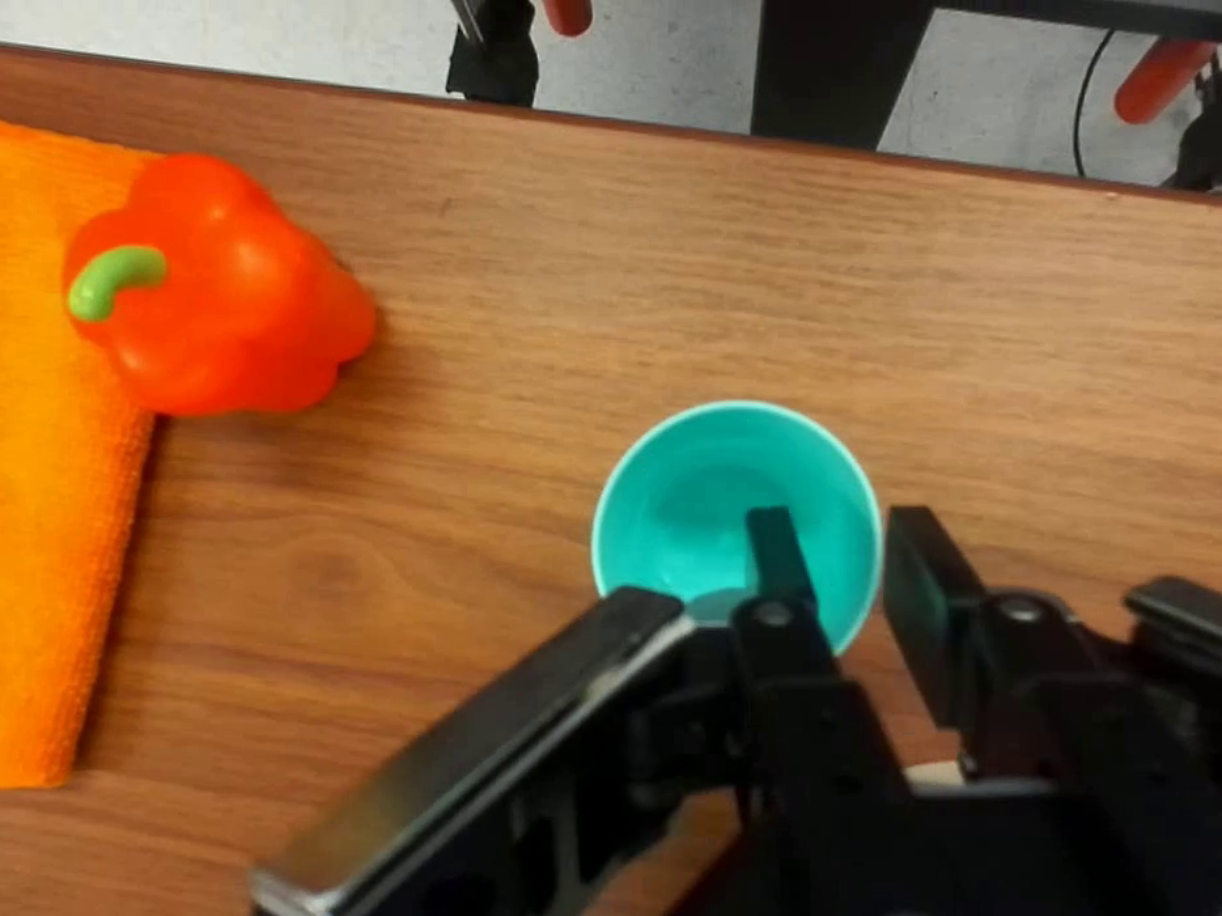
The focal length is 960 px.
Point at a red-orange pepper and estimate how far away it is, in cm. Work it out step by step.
Pixel: (216, 299)
Opposite edges: (125, 385), (294, 224)
Size in pixels = √((294 - 125)² + (385 - 224)²) = 233 px
Actual size ≈ 4.6 cm
Distance from the camera = focal length × actual size / size in pixels = 960 × 4.6 / 233 = 19.0 cm
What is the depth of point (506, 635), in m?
0.237
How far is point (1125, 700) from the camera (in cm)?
10.2
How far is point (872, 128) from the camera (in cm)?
56.8
